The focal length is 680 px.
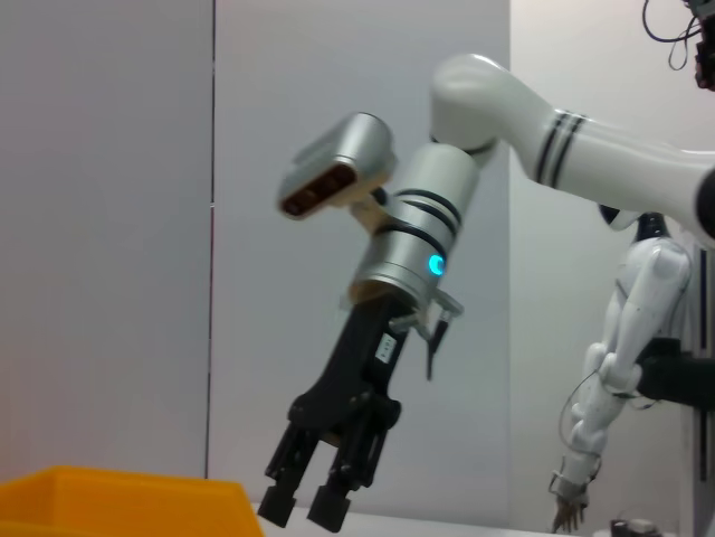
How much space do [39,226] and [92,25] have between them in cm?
22.5

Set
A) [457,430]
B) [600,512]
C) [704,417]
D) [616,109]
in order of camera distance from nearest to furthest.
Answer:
[457,430]
[704,417]
[600,512]
[616,109]

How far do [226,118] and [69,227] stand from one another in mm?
331

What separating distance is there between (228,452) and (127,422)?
194 millimetres

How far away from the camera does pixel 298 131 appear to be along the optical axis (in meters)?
0.92

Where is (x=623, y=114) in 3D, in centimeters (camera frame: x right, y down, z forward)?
(112.5, -64.6, 282.3)

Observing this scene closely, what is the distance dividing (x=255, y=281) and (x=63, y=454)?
340 millimetres

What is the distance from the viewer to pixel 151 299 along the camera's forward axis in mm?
810

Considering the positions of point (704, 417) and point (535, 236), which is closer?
point (704, 417)

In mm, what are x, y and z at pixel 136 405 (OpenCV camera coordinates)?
(-244, 153, 783)

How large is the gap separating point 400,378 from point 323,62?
43.0cm

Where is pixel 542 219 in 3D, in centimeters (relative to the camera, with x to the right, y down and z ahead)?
(70.8, -19.1, 251.6)

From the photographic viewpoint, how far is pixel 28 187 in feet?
2.06

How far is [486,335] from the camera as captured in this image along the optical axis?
2.770 ft

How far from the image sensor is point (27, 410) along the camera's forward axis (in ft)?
2.05

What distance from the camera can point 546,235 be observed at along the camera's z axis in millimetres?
2507

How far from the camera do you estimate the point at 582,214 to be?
248.2cm

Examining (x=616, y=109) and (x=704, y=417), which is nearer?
(x=704, y=417)

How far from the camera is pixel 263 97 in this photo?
0.93m

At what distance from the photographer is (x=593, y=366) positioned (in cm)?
212.7

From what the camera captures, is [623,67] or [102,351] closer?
[102,351]

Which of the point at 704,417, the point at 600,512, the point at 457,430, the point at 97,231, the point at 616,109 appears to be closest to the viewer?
the point at 97,231

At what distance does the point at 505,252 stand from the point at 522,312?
1733 mm
